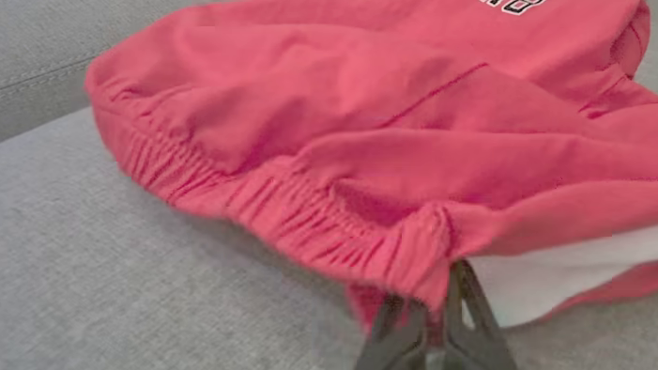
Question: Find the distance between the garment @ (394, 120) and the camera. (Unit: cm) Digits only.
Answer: 14.0

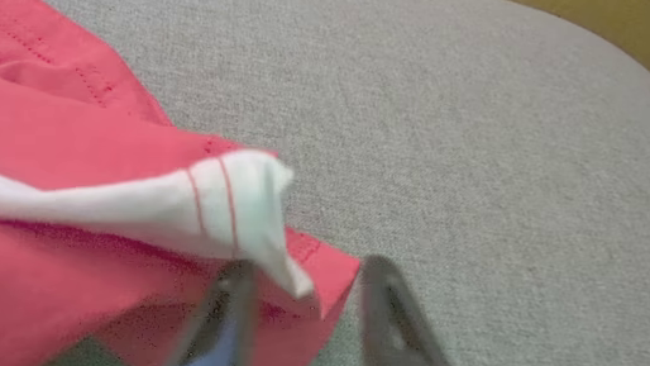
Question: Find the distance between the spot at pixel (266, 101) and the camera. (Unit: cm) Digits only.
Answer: 22.5

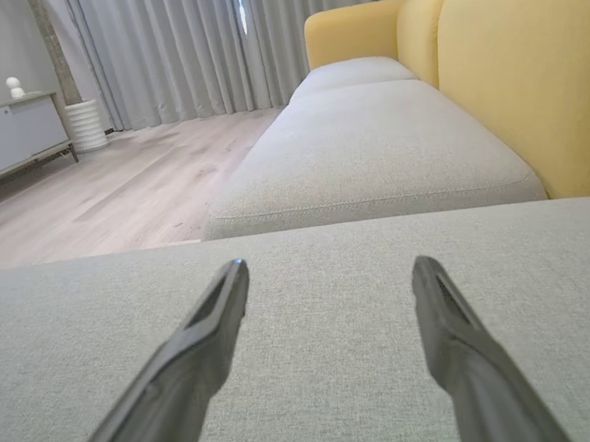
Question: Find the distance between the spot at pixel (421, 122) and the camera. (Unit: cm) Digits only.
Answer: 84.5

